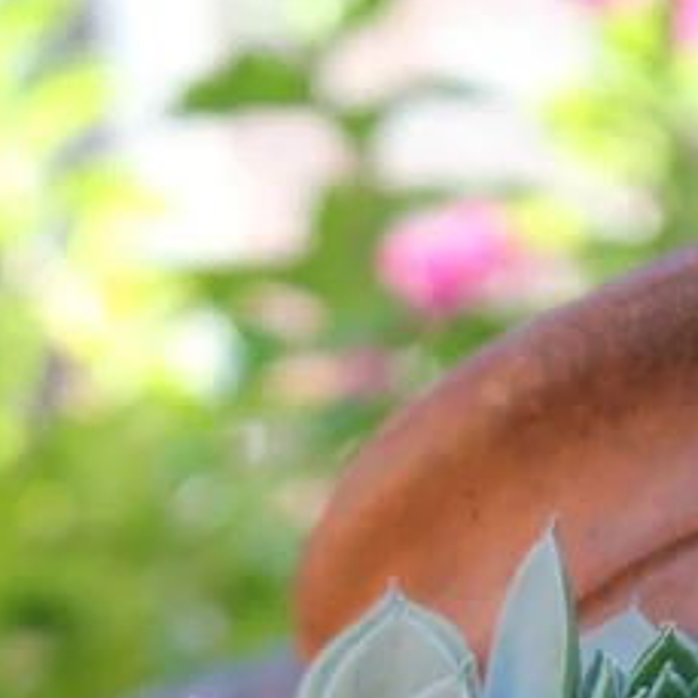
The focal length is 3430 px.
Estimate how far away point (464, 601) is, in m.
0.596
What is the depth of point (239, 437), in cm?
110.3
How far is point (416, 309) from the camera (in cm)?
99.3
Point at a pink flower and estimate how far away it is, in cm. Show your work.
Location: (446, 257)
Edges: (382, 281), (507, 230)
Size in the image = √((507 - 382)² + (281 - 230)²) = 135 px
True size ≈ 3.9 cm
Distance from the camera = focal length × true size / size in the image = 3430 × 3.9 / 135 = 99.1 cm
